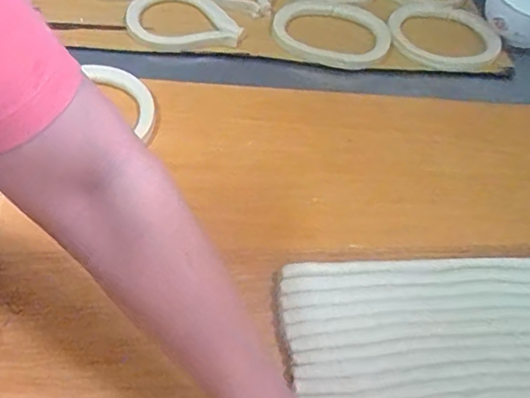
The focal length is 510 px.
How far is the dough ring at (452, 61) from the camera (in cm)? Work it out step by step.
Endpoints: (389, 32), (502, 45)
Real span ≈ 17.4 cm
Span in the image = sqrt((502 - 389)^2 + (45 - 32)^2) = 114 px
Depth = focal length * real span / span in the image = 510 * 17.4 / 114 = 77.8 cm
